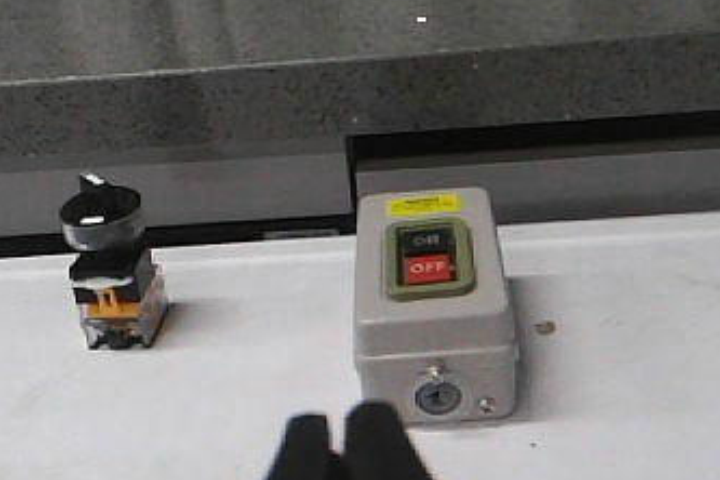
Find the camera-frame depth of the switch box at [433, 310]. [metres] It's 0.377 m away.
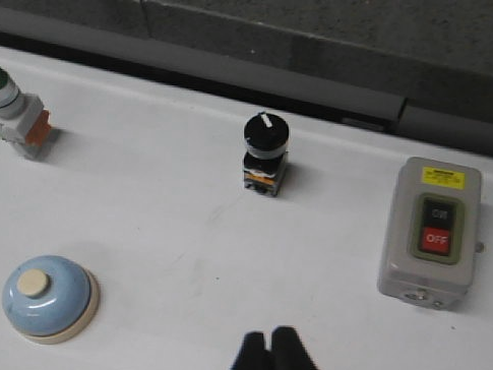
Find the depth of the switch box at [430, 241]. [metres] It's 0.349 m away.
